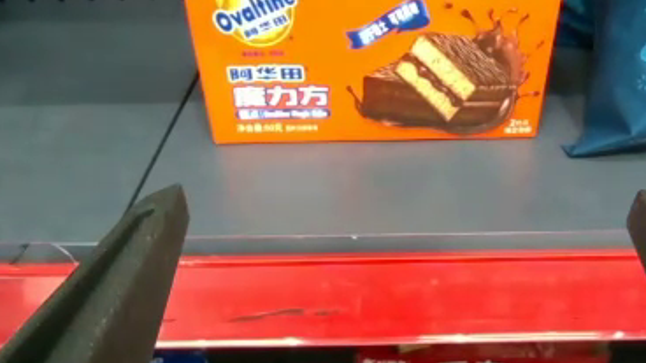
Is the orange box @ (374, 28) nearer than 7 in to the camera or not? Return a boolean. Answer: False
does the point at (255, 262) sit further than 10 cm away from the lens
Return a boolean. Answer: True
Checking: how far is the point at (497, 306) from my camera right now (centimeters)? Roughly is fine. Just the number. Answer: 24
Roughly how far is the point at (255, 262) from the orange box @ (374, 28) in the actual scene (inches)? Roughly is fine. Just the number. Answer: 5
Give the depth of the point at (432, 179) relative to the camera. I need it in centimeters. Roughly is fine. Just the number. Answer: 28
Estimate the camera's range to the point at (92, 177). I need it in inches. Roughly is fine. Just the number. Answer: 12
